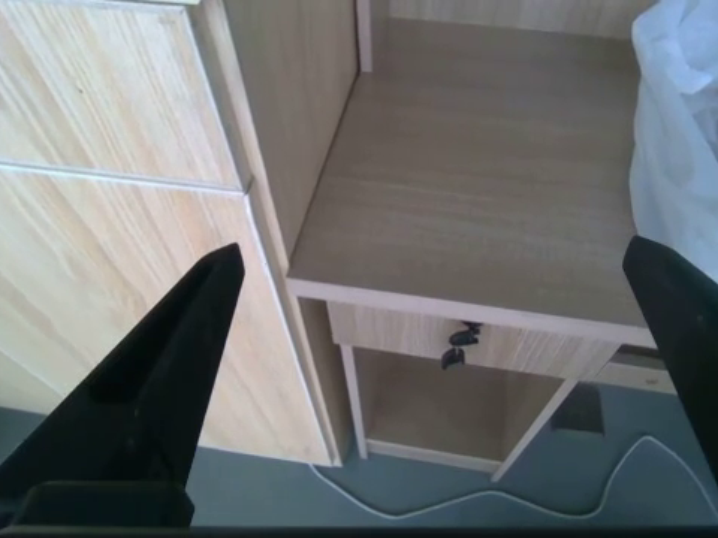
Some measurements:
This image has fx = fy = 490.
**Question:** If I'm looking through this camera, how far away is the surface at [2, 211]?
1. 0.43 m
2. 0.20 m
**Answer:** 1.

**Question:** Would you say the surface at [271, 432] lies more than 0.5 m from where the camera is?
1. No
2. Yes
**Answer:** 2.

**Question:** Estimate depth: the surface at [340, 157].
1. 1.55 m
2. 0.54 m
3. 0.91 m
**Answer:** 2.

